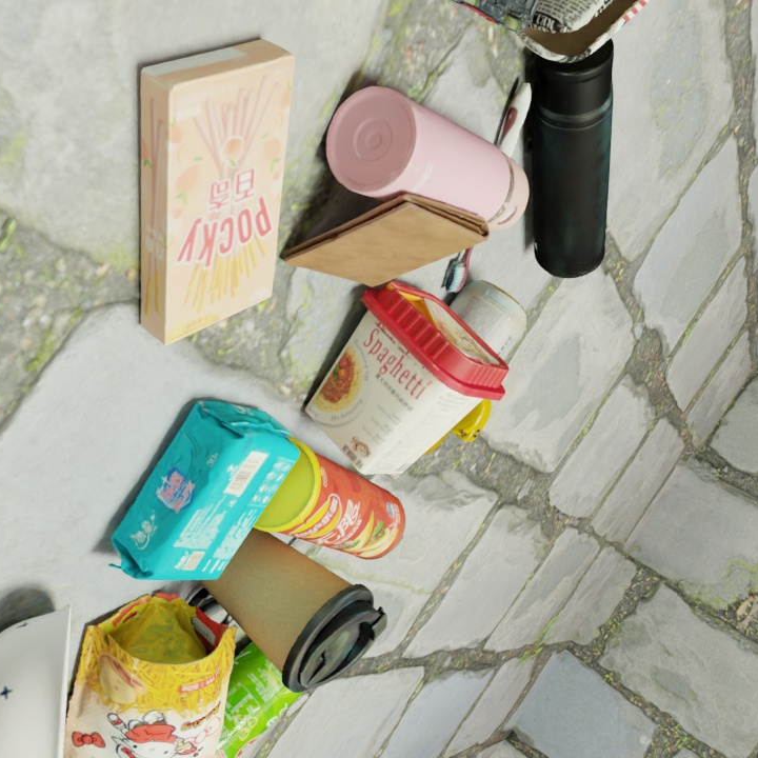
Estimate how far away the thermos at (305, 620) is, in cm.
73.7
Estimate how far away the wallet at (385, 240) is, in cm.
65.1
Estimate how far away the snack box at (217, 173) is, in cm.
52.9
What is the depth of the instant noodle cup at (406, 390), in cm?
75.5
